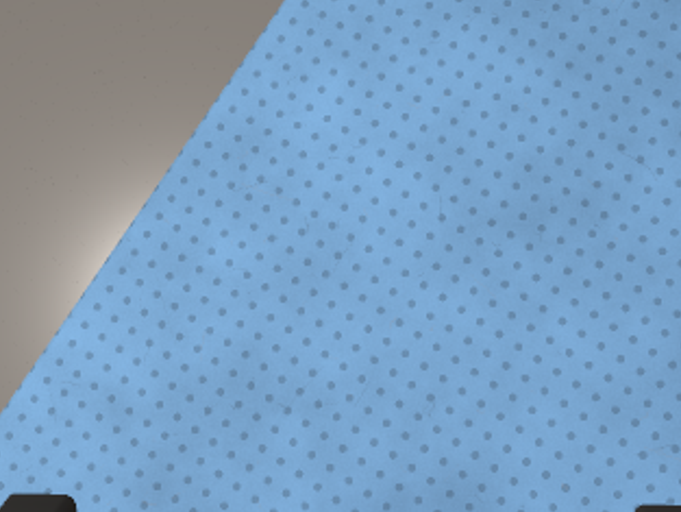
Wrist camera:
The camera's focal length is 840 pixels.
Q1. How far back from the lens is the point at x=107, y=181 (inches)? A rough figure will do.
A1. 44 in

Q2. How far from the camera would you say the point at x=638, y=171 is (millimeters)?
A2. 311 mm

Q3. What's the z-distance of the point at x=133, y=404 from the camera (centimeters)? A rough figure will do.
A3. 33 cm

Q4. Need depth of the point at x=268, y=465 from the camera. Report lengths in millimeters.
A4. 317 mm

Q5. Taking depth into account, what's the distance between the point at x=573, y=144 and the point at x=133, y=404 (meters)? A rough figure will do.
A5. 0.19 m

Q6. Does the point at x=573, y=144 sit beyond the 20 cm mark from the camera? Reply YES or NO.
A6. YES

